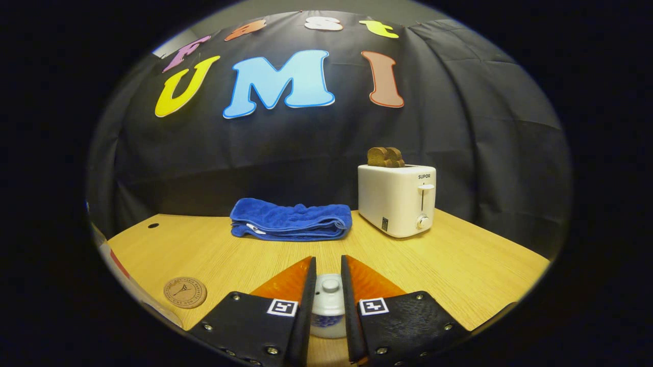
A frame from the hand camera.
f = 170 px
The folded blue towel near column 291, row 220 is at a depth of 39.7 cm.
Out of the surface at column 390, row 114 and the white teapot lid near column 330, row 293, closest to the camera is the white teapot lid near column 330, row 293.
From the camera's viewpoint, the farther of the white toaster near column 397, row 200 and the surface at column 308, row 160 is the surface at column 308, row 160.
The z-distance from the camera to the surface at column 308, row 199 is 50.6 cm.
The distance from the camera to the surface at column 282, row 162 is 46.1 cm.
